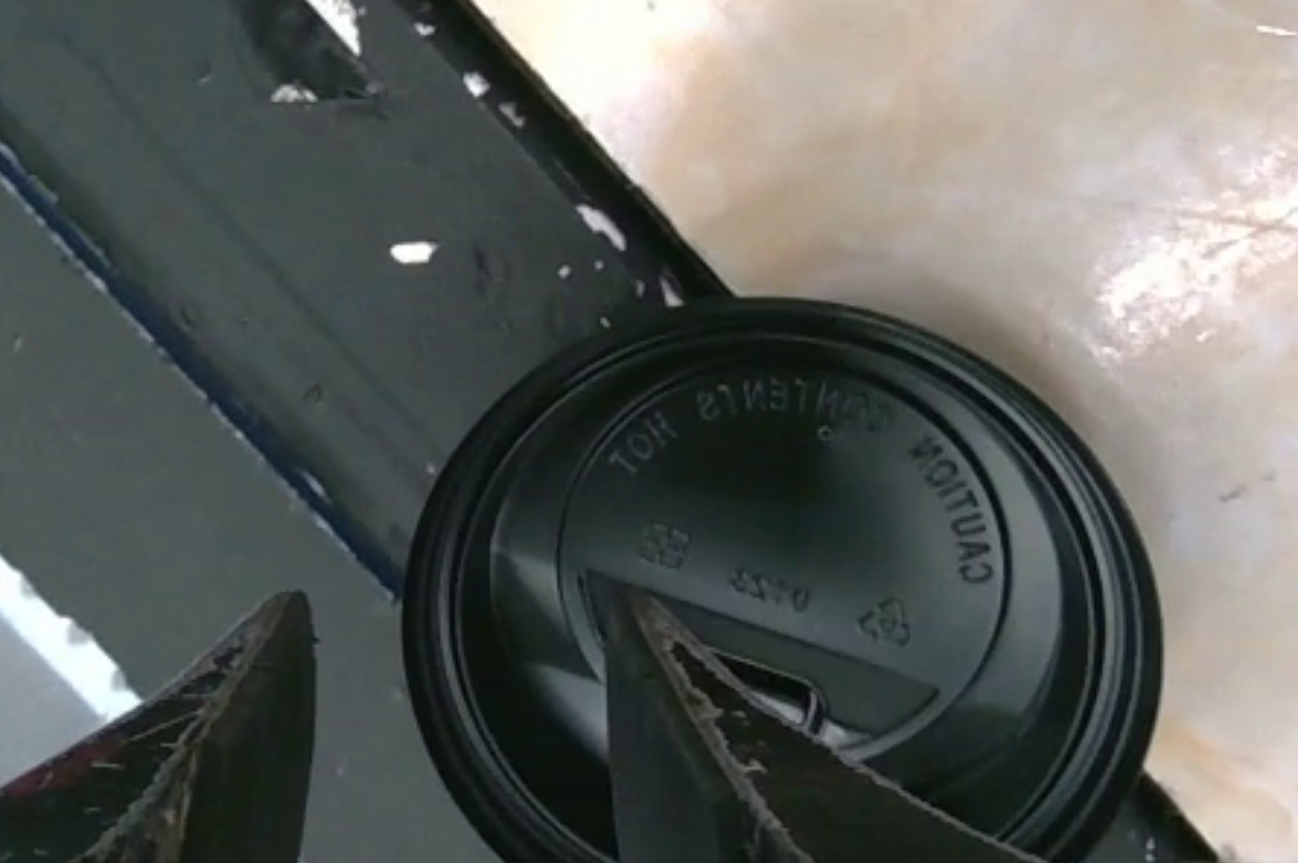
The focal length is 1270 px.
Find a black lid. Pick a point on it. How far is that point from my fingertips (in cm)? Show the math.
Where the fingertips would meet: pixel (459, 620), depth: about 14.9 cm
Black lid: pixel (891, 526), depth: about 16.0 cm
Forward = object depth - fingertip depth = 16.0 - 14.9 = 1.1 cm
Right of the fingertips: about 5.4 cm
Down from the fingertips: about -1.0 cm
Distance = sqrt(forward^2 + right^2 + down^2) = sqrt(1.1^2 + 5.4^2 + (-1.0)^2) = 5.6 cm
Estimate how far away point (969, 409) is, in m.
0.153
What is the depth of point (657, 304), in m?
0.165
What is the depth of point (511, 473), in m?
0.166
